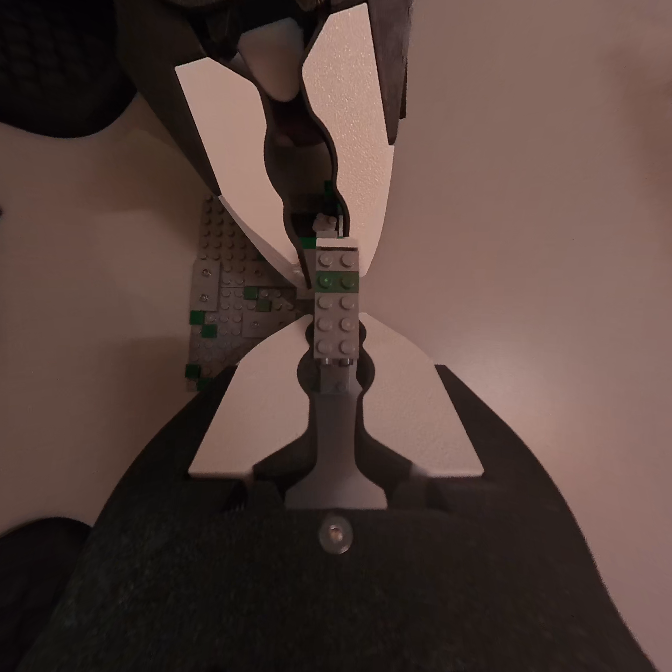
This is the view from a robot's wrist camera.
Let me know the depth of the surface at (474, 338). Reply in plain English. I'd estimate 17.5 cm.
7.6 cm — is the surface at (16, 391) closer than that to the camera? Nope
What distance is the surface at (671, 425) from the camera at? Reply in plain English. I'd say 16.6 cm.
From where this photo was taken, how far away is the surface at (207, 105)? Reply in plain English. Approximately 10.2 cm.
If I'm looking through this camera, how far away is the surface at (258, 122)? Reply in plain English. 10.5 cm from the camera.
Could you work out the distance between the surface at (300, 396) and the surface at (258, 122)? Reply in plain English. Just about 10.2 cm.
